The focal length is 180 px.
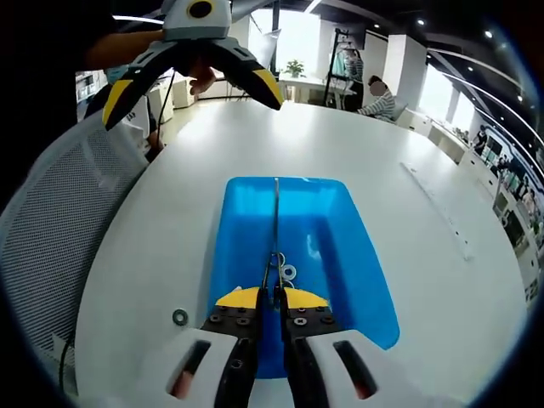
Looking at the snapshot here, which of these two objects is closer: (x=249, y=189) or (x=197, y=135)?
(x=249, y=189)

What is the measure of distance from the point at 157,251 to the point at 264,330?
138 millimetres

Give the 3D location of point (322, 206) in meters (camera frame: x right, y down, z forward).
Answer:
(0.056, -0.001, 0.201)

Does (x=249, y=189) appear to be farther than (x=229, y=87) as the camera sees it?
No

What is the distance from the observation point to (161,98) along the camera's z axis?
2.233m

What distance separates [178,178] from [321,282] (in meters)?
0.253

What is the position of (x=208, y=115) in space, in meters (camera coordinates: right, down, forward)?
(-0.212, -0.300, 0.500)

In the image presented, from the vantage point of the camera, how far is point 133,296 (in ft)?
0.401

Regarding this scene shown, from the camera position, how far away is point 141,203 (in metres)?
0.212

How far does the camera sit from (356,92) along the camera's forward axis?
1815mm

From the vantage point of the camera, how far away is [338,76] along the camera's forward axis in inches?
54.52

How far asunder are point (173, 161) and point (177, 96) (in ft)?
13.400

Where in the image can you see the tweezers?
(275, 223)

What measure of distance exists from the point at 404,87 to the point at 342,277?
4490 millimetres

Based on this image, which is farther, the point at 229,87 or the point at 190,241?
the point at 229,87

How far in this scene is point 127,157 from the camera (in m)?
0.239

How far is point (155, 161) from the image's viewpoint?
294mm

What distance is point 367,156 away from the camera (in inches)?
14.18
